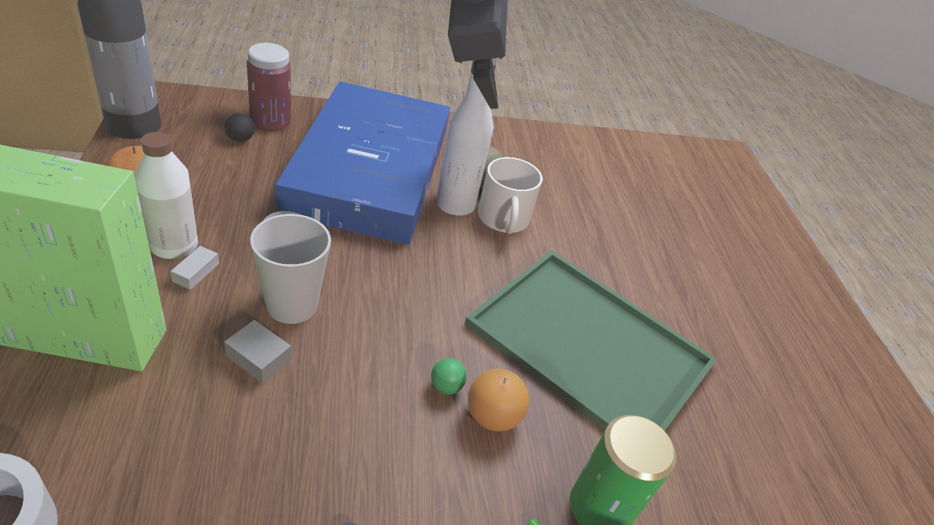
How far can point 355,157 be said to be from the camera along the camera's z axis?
3.108 ft

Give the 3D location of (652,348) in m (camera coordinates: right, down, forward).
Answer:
(0.236, 0.109, 0.845)

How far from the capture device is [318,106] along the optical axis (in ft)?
3.68

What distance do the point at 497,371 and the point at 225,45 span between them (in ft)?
7.14

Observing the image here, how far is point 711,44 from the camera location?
3.26m

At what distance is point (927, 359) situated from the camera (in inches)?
73.30

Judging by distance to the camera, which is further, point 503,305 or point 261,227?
point 503,305

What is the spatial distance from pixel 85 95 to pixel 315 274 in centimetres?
141.1

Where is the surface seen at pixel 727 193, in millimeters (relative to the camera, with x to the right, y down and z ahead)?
(448, -119, 1145)

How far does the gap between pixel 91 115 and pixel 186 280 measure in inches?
51.35

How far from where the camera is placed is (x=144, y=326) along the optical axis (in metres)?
0.68

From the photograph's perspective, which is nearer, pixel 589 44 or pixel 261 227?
pixel 261 227

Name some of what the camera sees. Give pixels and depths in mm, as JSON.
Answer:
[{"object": "box", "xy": [365, 162], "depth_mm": 943}, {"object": "can", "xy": [622, 472], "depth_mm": 576}]

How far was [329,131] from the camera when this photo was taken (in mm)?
983

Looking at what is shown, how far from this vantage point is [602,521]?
63.0 cm

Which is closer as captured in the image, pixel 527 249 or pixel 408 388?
pixel 408 388

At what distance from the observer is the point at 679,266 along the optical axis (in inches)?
38.53

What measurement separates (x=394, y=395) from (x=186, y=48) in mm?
2110
